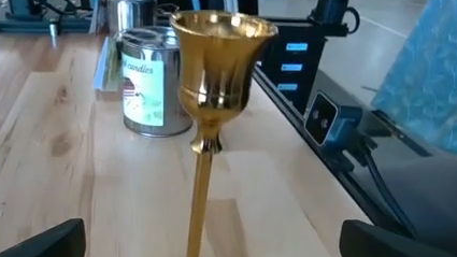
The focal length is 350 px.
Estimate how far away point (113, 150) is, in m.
0.340
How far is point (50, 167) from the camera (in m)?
0.312
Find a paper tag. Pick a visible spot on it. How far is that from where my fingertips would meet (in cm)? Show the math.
Where the fingertips would meet: at (214, 241), depth ≈ 11.0 cm
Paper tag: at (142, 71), depth ≈ 32.6 cm
Ahead = object depth − fingertip depth = 32.6 − 11.0 = 21.6 cm
Right of the fingertips ≈ -4.7 cm
Down from the fingertips ≈ -12.1 cm
Straight-line distance = √(ahead² + right² + down²) = √(21.6² + (-4.7)² + (-12.1)²) = 25.2 cm
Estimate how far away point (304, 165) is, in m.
0.336
